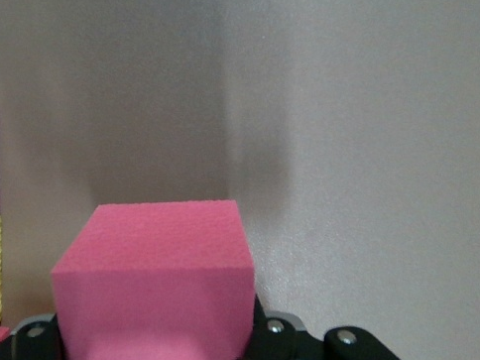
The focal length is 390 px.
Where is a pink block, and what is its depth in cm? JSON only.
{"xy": [153, 285], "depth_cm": 10.5}
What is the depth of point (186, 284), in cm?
10.5
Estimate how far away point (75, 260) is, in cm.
10.9
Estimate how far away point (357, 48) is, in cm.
18.3
